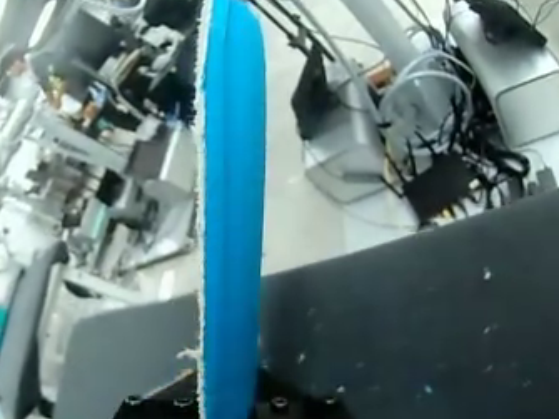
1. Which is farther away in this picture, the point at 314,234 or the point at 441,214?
point at 314,234
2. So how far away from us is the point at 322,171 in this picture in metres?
0.988
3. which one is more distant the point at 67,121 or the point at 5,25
point at 5,25
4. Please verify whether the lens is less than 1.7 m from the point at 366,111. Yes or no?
Yes
